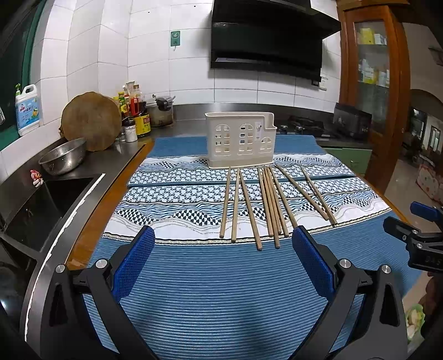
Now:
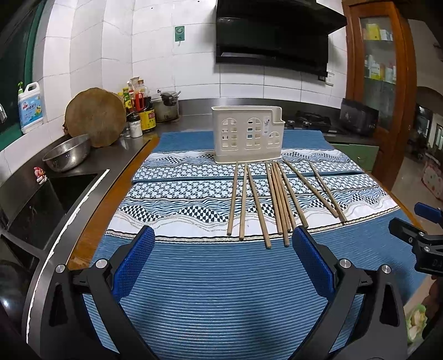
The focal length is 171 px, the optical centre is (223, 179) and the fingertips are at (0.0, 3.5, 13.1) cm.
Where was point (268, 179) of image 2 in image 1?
[260, 183]
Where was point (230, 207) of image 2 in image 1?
[223, 211]
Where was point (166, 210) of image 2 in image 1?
[161, 214]
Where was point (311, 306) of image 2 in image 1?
[305, 307]
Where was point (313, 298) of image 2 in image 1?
[307, 298]
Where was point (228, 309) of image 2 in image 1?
[221, 307]
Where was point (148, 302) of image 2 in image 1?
[146, 302]
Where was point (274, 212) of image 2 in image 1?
[265, 215]
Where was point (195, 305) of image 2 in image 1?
[190, 304]
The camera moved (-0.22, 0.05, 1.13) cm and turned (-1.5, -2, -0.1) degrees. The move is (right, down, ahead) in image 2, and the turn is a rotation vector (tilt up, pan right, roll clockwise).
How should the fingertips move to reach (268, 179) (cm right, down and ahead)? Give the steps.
In image 1: (260, 183)
Lens distortion: small
Corrected for the turn = (260, 183) rotated by (1.5, 2, 0.1) degrees = (266, 179)
Disparity in x = 266 − 268 = -2 px, too small to triangulate
Estimated depth ≈ 37.8 cm
Right of the camera ≈ 10.2 cm
Down from the camera ≈ 0.0 cm
Offset = (right, down, depth) − fingertips = (10.2, 0.0, 37.8) − (0.0, 3.5, 13.1) = (10.2, -3.5, 24.7) cm
Between the fingers? no
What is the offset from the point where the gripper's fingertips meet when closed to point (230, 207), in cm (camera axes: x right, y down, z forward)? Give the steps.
In image 1: (223, 211)
Lens distortion: small
Corrected for the turn = (223, 211) rotated by (1.5, 2, 0.1) degrees = (229, 206)
Disparity in x = 229 − 230 = -1 px, too small to triangulate
Estimated depth ≈ 30.4 cm
Right of the camera = (x − centre x) × depth / focal length = (230 − 223) × 30.4 / 171 = 1.2 cm
Down from the camera = (y − centre y) × depth / focal length = (207 − 179) × 30.4 / 171 = 5.0 cm
Offset = (right, down, depth) − fingertips = (1.2, 5.0, 30.4) − (0.0, 3.5, 13.1) = (1.2, 1.5, 17.3) cm
Between the fingers? no
